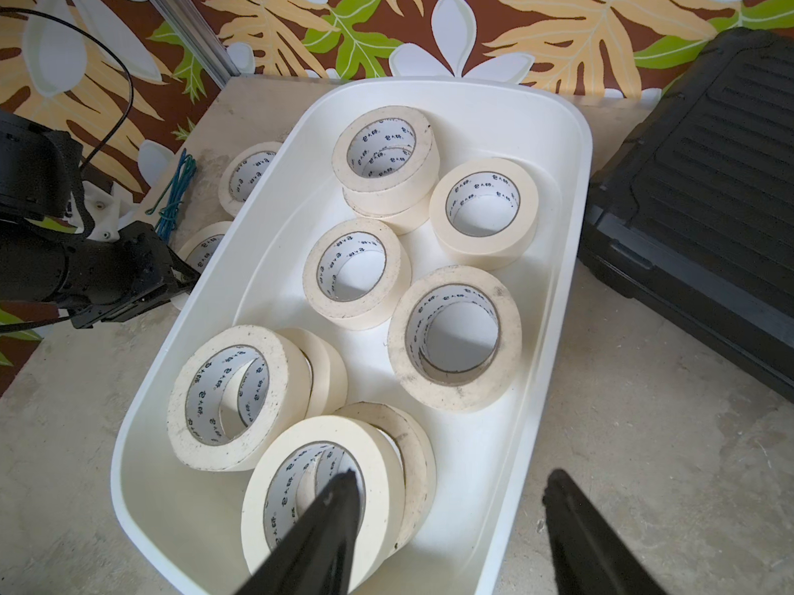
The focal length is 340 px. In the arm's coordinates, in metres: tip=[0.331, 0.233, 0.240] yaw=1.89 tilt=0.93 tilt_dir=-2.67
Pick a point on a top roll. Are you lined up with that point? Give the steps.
Top roll: pixel (387, 150)
Spot straight below the gripper: (495, 480)
Gap right in the image ≈ -0.114 m
Gap up in the image ≈ 0.340 m
Image right, in the arm's axes = (cos(yaw), sin(yaw)) = (cos(1.89), sin(1.89)) = (-0.314, 0.949)
Image up, in the arm's axes = (-sin(yaw), cos(yaw)) = (-0.949, -0.314)
Move = gap right × image right + gap up × image up = -0.114 × (-0.314, 0.949) + 0.340 × (-0.949, -0.314) = (-0.287, -0.215) m
Goal = tip + move = (0.331, 0.233) + (-0.287, -0.215) = (0.044, 0.018) m
Length of the move = √((-0.287)² + (-0.215)²) = 0.359 m
Lined up (within 0.02 m)? 0.359 ≥ 0.02, so no
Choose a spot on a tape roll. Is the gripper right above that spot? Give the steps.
Tape roll: pixel (484, 204)
Spot straight below the gripper: (495, 480)
Gap right in the image ≈ 0.000 m
Gap up in the image ≈ 0.276 m
Image right, in the arm's axes = (cos(yaw), sin(yaw)) = (cos(1.89), sin(1.89)) = (-0.314, 0.949)
Image up, in the arm's axes = (-sin(yaw), cos(yaw)) = (-0.949, -0.314)
Move = gap right × image right + gap up × image up = 0.000 × (-0.314, 0.949) + 0.276 × (-0.949, -0.314) = (-0.262, -0.087) m
Goal = tip + move = (0.331, 0.233) + (-0.262, -0.087) = (0.069, 0.146) m
Length of the move = √((-0.262)² + (-0.087)²) = 0.276 m
Lined up (within 0.02 m)? 0.276 ≥ 0.02, so no
